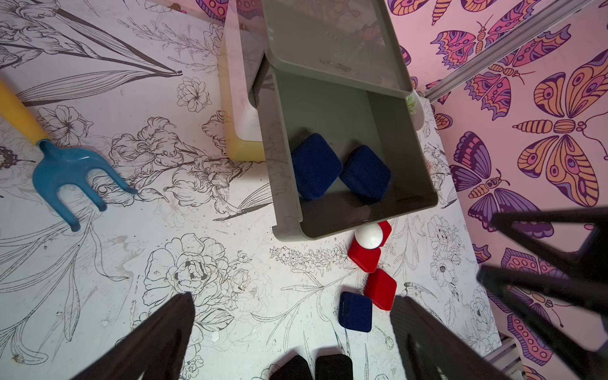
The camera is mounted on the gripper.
gap fingertips the blue garden fork at (64, 167)	0.34 m
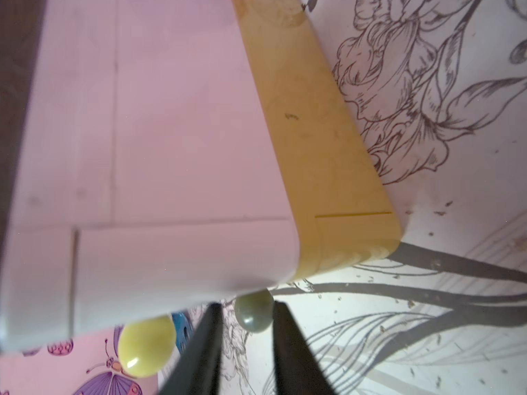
gap fingertips the yellow knob at (148, 338)	0.06 m
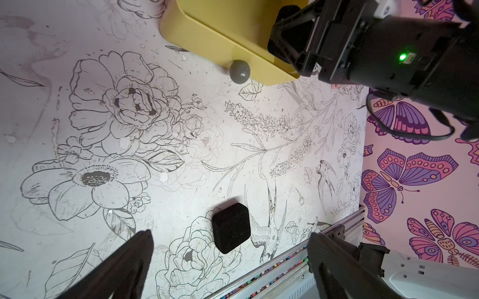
gap fingertips the grey knob at (240, 71)	0.18 m
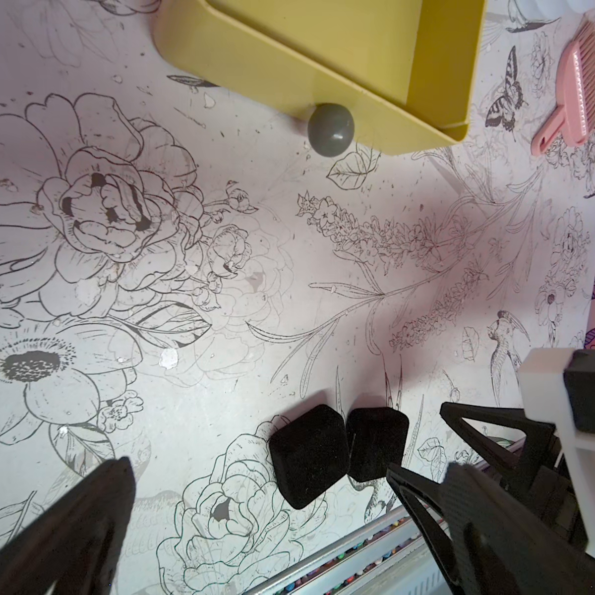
gap fingertips the grey knob at (330, 129)	0.17 m
